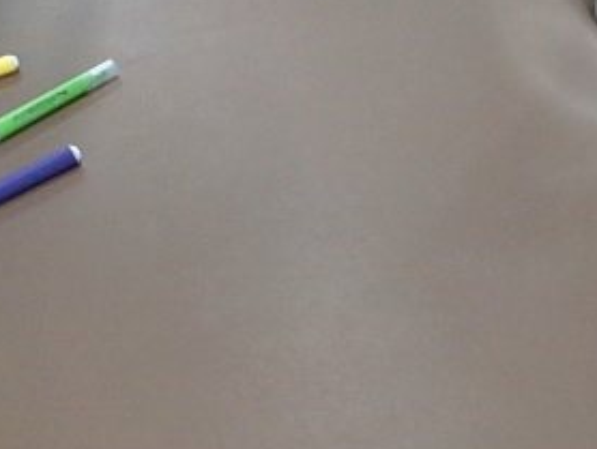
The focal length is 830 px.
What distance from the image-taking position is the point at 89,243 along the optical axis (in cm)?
56.2

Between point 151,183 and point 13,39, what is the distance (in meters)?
0.315

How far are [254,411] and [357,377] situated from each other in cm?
5.8

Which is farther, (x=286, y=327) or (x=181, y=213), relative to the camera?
(x=181, y=213)

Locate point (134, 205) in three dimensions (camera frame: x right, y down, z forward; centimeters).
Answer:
(-11.7, -1.4, 59.2)

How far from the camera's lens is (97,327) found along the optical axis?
0.500 metres

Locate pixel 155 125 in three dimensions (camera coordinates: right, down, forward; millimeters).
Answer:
(-115, -80, 672)

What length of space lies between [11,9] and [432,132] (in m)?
0.512

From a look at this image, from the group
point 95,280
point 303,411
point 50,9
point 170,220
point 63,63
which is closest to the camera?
point 303,411

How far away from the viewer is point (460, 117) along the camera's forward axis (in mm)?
632

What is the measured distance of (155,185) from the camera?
1.993 feet

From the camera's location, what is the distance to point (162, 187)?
60.4 cm

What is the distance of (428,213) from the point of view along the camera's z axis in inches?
21.58

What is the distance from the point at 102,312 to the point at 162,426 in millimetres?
102

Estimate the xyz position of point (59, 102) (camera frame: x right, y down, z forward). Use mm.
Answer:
(-203, -103, 703)

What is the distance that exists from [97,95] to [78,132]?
0.058 m

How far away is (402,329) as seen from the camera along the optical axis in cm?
47.2

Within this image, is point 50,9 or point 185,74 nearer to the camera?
point 185,74

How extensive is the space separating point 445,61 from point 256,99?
16.3cm

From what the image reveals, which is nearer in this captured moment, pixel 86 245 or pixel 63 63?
pixel 86 245

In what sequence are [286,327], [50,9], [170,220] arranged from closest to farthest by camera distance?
[286,327] < [170,220] < [50,9]

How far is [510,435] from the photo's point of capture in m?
0.411

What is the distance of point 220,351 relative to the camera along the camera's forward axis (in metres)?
0.474
